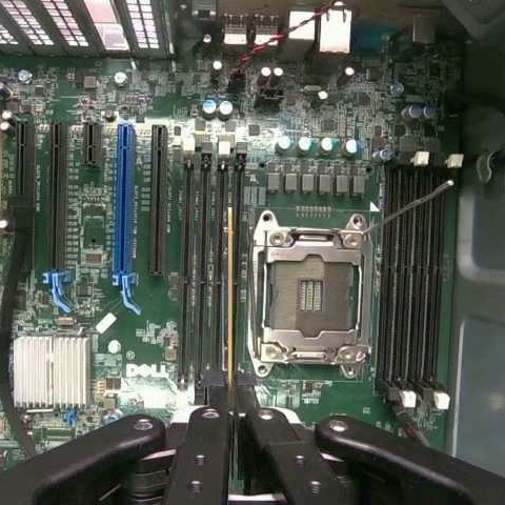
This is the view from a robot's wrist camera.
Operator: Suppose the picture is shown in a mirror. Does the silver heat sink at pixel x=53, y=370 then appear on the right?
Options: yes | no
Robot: yes
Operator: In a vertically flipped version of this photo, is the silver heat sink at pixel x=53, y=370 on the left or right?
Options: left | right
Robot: left
